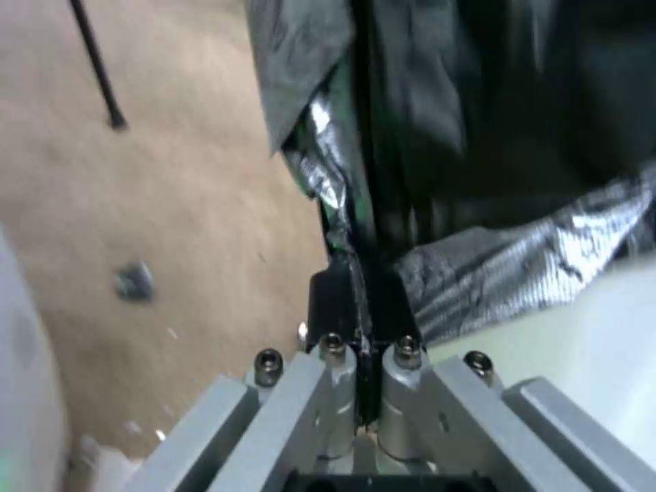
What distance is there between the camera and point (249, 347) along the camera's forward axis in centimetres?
52.7

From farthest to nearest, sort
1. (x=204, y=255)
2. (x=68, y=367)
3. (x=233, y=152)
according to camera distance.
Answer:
1. (x=233, y=152)
2. (x=204, y=255)
3. (x=68, y=367)

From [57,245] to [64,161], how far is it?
0.171 metres

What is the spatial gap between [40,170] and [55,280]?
0.669 ft

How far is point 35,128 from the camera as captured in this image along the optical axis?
630mm

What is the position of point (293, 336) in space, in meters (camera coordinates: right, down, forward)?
(-0.060, 0.113, 0.564)

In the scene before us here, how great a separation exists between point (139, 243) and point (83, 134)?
0.262 meters

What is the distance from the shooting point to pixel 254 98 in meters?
1.004

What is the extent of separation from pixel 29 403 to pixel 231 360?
0.247 m

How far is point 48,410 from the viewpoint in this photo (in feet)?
1.072

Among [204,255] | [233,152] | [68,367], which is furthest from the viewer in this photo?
[233,152]

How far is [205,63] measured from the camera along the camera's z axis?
1024 millimetres

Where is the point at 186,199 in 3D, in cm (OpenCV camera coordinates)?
(-28.9, -7.4, 66.9)

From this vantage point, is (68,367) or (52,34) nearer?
(68,367)

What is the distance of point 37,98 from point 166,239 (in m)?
0.390

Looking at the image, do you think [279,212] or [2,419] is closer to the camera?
[2,419]

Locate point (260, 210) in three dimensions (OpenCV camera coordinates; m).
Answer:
(-0.151, -0.063, 0.729)

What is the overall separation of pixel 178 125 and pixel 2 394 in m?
0.641

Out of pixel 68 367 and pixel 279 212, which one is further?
pixel 279 212

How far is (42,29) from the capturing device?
815 millimetres

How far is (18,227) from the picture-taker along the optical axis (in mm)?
509

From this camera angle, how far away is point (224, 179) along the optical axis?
2.443 ft

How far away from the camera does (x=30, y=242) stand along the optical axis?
50.3 centimetres
